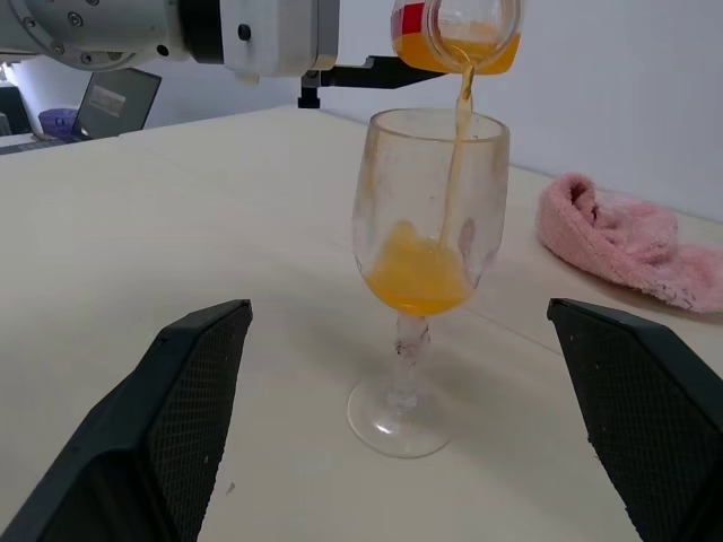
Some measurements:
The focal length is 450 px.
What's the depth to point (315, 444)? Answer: I'd estimate 0.250 meters.
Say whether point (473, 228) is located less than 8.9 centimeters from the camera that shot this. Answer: no
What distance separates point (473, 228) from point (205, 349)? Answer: Close to 0.137 meters.
